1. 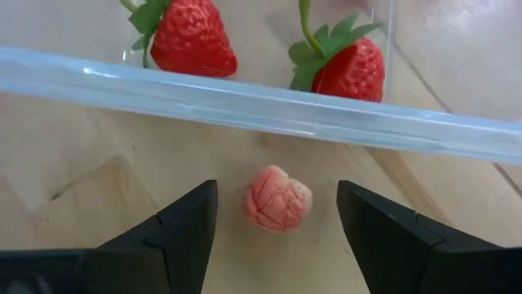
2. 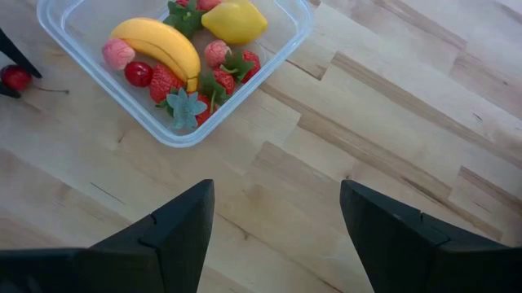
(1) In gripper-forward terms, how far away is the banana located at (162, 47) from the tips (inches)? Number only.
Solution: 6.4
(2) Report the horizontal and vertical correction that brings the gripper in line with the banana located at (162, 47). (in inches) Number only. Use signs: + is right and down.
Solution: -3.9, -2.2
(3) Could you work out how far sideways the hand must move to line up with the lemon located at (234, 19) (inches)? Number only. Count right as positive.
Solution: -1.4
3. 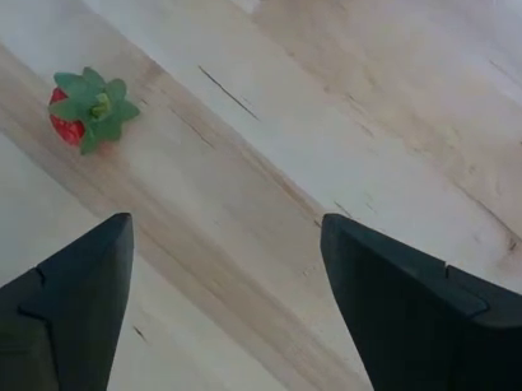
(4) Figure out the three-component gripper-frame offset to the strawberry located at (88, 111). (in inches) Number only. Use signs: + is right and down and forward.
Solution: -2.3, -0.6, 2.9
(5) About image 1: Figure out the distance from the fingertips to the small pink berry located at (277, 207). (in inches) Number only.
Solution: 0.7
